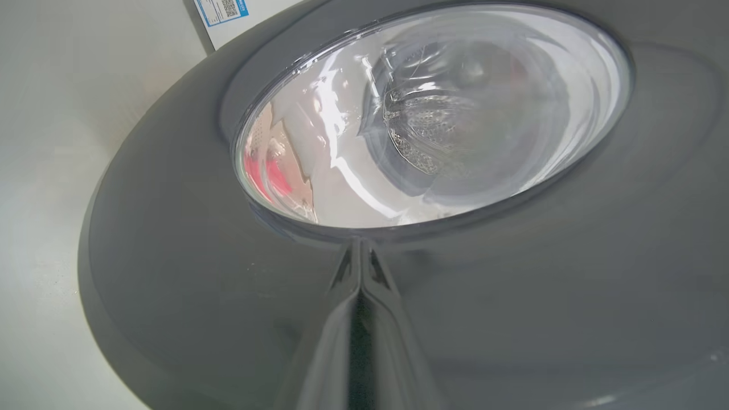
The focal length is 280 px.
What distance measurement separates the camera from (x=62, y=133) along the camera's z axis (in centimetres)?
35.2

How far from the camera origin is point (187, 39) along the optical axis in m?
0.42

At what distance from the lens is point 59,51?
35.3 cm
